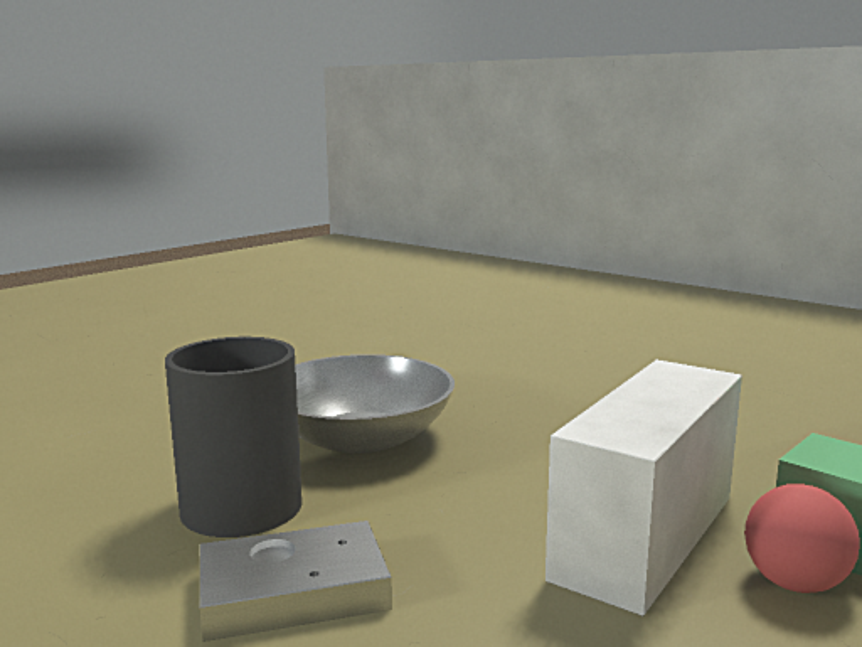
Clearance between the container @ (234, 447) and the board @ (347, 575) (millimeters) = 31
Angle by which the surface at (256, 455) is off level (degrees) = 90
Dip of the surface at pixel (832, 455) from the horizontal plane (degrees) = 0
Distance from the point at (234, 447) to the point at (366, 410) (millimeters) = 181
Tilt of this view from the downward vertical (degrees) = 75
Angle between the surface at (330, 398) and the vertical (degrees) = 47
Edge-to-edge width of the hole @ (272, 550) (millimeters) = 21
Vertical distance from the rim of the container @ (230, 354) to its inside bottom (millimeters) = 87
